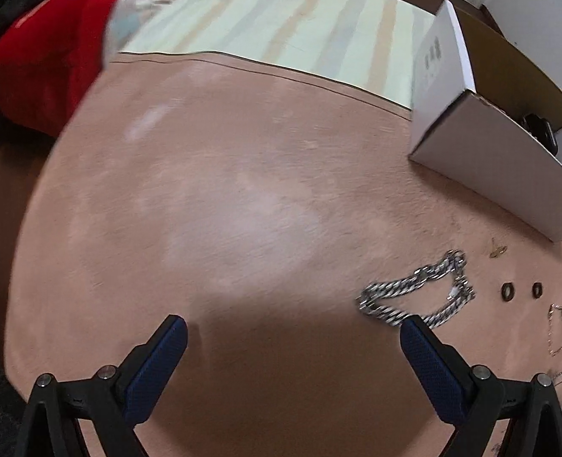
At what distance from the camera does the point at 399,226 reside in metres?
0.135

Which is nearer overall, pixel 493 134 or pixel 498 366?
pixel 493 134

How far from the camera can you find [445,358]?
0.067 metres

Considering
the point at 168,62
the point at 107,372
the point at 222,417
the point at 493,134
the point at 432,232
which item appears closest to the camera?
the point at 107,372

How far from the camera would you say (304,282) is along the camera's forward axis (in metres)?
0.128

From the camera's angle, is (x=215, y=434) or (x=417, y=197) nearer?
(x=215, y=434)

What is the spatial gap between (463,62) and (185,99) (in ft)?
0.552

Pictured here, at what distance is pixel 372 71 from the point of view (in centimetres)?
16.3

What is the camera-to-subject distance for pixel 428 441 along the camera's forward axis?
0.103 meters

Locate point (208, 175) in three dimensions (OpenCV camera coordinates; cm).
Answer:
(-4.1, -3.0, 14.0)

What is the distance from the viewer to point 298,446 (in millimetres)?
106

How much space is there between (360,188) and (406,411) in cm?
13.5

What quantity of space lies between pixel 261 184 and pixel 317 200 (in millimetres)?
31

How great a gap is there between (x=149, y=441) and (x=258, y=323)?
10.8cm

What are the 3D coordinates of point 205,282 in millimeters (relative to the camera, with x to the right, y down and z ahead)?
(-39, 27, 127)

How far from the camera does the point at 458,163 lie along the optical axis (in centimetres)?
12.5

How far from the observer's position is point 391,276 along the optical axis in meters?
0.129

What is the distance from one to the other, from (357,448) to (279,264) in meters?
0.119

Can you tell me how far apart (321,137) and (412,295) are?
0.105 meters

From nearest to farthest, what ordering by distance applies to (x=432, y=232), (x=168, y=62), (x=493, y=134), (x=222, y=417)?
(x=493, y=134) → (x=222, y=417) → (x=432, y=232) → (x=168, y=62)

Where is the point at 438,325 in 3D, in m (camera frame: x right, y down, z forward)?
(0.090, 0.055, 0.122)

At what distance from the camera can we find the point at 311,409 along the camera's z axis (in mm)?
112
